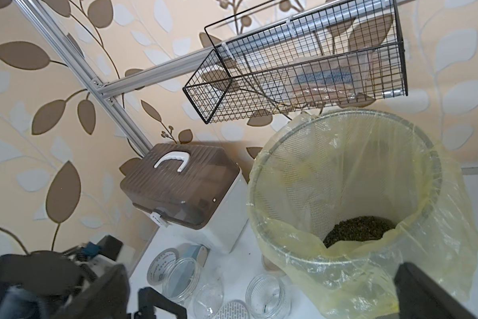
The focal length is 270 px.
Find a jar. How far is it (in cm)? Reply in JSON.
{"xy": [268, 298], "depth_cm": 57.6}
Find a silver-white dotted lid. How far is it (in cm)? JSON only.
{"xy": [233, 318], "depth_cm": 58.1}
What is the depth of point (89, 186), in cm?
83.4
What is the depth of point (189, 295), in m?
0.57
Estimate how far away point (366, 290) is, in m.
0.28
